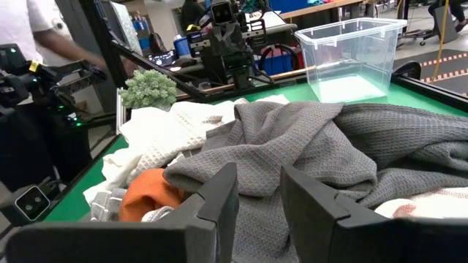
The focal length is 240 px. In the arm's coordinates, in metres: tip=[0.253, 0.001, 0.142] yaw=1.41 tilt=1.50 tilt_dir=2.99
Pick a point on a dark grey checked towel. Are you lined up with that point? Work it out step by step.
Dark grey checked towel: pixel (384, 152)
Spot straight below the gripper: below the picture
Offset right in the picture ≈ 0.130 m
Offset up in the picture ≈ 0.124 m
Picture right, in the arm's axes = (cos(yaw), sin(yaw)) = (cos(1.41), sin(1.41)) = (0.160, 0.987)
Picture up, in the arm's axes = (-sin(yaw), cos(yaw)) = (-0.987, 0.160)
Move = offset right × picture right + offset up × picture up = 0.130 × (0.160, 0.987) + 0.124 × (-0.987, 0.160) = (-0.102, 0.148) m
Goal = tip + move = (0.253, 0.001) + (-0.102, 0.148) = (0.151, 0.149) m
Length of the move = √((-0.102)² + 0.148²) = 0.180 m
Lined up (within 0.02 m)? 0.180 ≥ 0.02, so no
